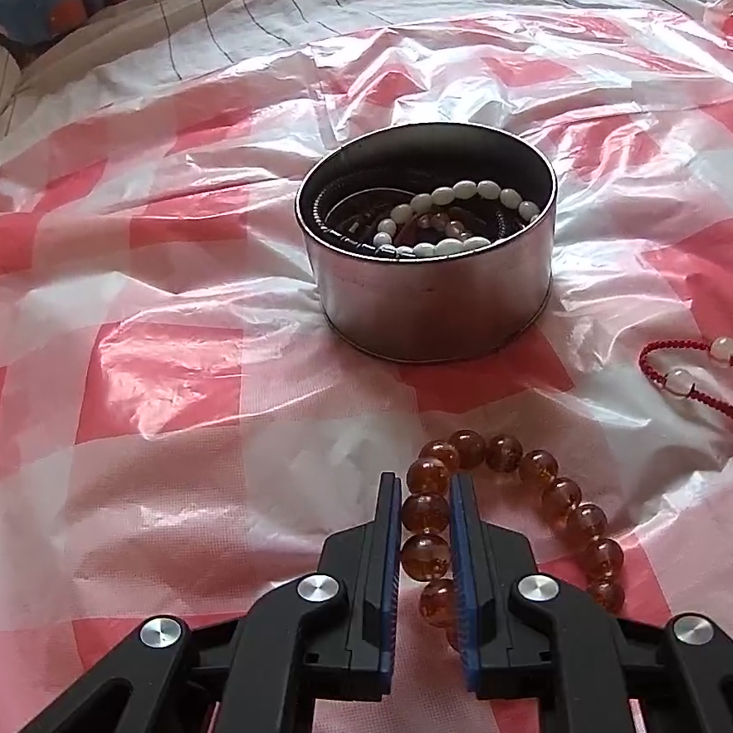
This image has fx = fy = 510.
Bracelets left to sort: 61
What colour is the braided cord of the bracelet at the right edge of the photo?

Dark red

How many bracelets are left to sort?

There are 61 bracelets left to sort.

is the round metal tin at (431, 294) thinner than 0.04 m across
(Y/N)

N.

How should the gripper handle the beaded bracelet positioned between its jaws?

It should close gently on the beads and lift slowly, so that the strand is neither strained nor dropped.

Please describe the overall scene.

A black gripper is positioned around a strand of translucent beads lying on a shiny, patterned plastic covering. Behind it stands an open round container holding several pieces of beaded jewellery. Another bracelet lies partly in view at the right edge.

